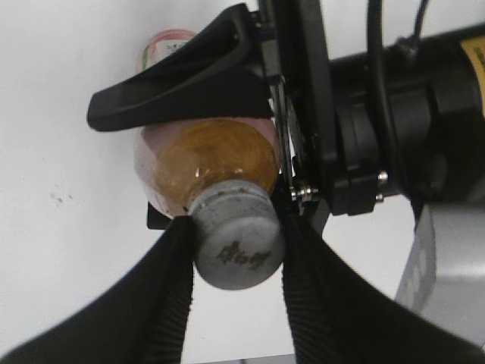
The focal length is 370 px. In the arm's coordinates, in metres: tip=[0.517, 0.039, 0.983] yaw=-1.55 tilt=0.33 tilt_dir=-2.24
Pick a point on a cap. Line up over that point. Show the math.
Cap: pixel (236, 243)
Where the gripper would land: (240, 246)
Gap right in the image ≈ -0.005 m
Gap up in the image ≈ 0.013 m
Image right, in the arm's axes = (cos(yaw), sin(yaw)) = (cos(-1.55), sin(-1.55)) = (0.021, -1.000)
Image up, in the arm's axes = (-sin(yaw), cos(yaw)) = (1.000, 0.021)
Move = gap right * image right + gap up * image up = -0.005 * (0.021, -1.000) + 0.013 * (1.000, 0.021) = (0.013, 0.005) m
New position = tip + move = (0.517, 0.039) + (0.013, 0.005) = (0.530, 0.044) m
Distance to move = sqrt(0.013^2 + 0.005^2) = 0.014 m
Already lined up (within 0.02 m)? 0.014 < 0.02, so yes
